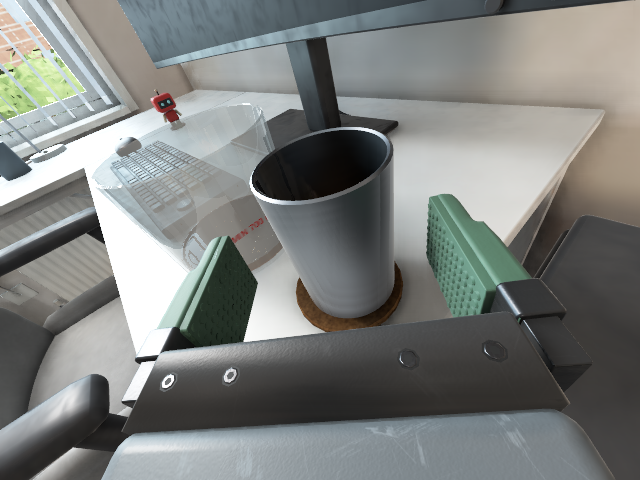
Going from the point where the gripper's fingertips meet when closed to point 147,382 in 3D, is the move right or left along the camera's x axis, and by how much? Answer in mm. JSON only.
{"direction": "left", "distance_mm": 52}

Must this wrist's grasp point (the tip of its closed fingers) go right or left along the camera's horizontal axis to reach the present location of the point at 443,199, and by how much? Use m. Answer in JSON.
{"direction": "right", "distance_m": 0.046}

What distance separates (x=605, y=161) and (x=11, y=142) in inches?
75.36

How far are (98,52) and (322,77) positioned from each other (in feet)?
4.131

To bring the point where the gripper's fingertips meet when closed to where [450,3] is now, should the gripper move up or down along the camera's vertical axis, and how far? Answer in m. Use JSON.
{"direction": "up", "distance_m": 0.161}

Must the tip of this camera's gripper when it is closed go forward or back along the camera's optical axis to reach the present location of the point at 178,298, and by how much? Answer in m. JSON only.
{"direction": "back", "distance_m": 0.032}

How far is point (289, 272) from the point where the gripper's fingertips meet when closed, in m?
0.122

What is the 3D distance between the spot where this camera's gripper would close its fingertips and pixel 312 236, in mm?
11

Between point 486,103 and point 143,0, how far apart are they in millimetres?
688

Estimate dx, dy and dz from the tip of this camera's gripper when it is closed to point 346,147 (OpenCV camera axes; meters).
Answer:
(0.012, -0.064, 0.039)

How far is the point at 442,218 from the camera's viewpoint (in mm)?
99

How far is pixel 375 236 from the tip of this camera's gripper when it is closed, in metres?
0.026

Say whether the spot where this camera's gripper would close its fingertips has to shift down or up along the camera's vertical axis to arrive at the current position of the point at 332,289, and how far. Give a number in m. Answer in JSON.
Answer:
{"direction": "down", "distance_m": 0.029}

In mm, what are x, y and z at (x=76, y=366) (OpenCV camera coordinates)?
(-543, 282, 570)

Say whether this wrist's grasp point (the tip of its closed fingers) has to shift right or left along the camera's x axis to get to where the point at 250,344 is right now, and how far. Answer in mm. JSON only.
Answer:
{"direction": "left", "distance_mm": 24}

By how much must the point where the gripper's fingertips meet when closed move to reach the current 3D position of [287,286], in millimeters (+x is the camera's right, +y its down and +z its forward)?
(-35, 39, 102)

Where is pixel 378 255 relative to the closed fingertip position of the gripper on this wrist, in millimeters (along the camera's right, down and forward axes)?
(29, 6, 20)

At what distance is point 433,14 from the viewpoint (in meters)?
0.183

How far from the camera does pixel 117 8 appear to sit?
104.8cm

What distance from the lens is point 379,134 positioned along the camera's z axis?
0.472 feet
